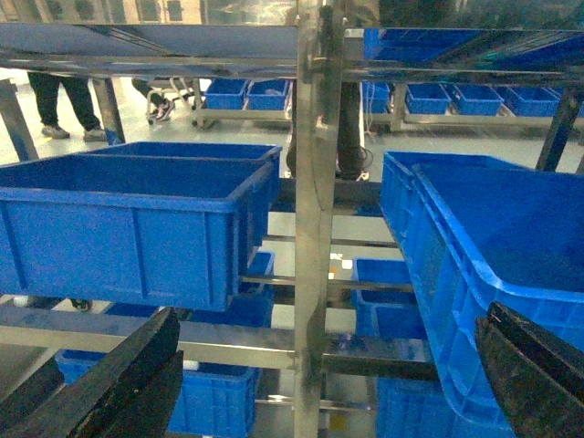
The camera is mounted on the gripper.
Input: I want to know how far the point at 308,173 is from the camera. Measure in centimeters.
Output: Around 36.0 cm.
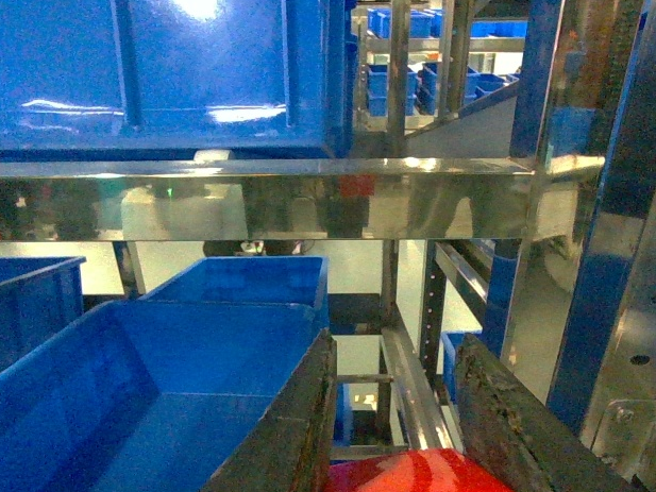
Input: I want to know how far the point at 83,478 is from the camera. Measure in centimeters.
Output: Around 53.1 cm.
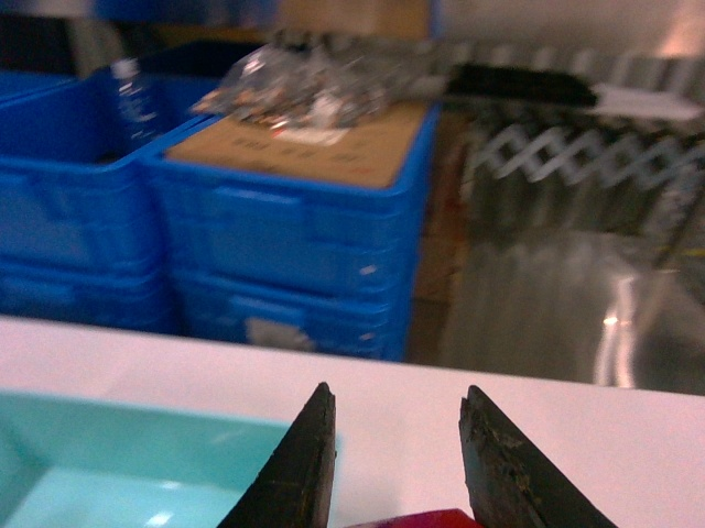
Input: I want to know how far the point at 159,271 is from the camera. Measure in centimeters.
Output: Around 60.3 cm.
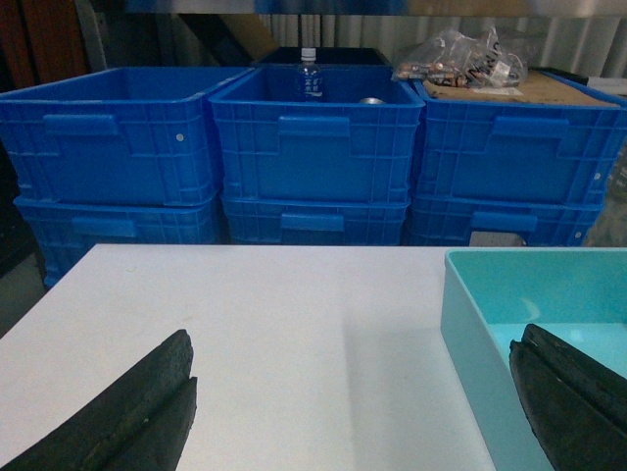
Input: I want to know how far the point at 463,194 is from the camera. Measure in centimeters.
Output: Around 66.8 cm.
